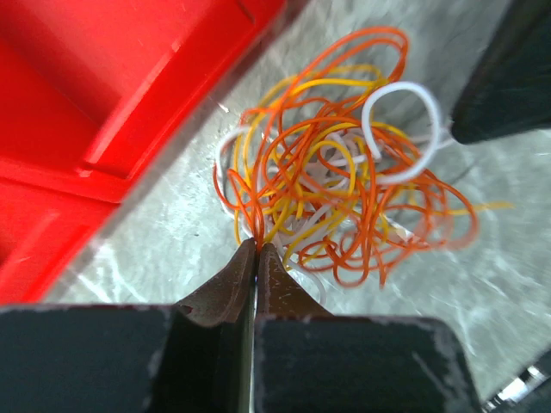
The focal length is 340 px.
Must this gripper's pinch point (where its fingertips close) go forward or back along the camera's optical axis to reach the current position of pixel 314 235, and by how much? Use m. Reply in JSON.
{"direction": "forward", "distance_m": 0.021}

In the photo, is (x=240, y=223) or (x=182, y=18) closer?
(x=182, y=18)

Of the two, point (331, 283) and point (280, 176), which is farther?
point (331, 283)

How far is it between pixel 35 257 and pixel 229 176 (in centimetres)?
10.4

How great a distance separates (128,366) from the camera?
31mm

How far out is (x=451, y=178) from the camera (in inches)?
7.01

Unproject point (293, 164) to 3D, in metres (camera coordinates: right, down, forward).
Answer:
(0.009, -0.022, 0.165)

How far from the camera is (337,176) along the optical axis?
173 millimetres

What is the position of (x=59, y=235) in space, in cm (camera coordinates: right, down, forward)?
(-10.3, 1.3, 16.0)

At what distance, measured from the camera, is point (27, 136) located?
13.4cm

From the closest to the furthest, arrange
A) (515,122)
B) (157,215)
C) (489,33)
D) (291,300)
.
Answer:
(291,300) < (515,122) < (489,33) < (157,215)

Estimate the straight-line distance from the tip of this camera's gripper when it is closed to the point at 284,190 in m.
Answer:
0.030

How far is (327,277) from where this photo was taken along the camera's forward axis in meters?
0.201

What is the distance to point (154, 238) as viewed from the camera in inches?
8.00

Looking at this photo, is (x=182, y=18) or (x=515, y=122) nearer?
(x=515, y=122)

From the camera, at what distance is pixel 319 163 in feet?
0.558

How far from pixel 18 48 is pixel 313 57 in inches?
6.07

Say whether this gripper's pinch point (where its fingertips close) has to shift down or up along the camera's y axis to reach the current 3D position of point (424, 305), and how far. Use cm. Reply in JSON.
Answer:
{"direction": "down", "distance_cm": 4.0}

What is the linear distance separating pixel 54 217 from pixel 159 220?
5.8 cm

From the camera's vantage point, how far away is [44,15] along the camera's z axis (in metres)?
0.170

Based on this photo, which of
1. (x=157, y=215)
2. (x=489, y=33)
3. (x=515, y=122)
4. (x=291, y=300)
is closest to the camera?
(x=291, y=300)

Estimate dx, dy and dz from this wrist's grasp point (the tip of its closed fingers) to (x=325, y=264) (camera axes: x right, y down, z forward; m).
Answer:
(0.036, 0.015, 0.049)

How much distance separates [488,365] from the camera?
0.210 m

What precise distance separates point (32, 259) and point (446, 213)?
21.4 centimetres

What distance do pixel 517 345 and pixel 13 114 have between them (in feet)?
0.960

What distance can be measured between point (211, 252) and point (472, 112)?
5.91 inches

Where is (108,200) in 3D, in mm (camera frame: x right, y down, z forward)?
(-79, -4, 159)
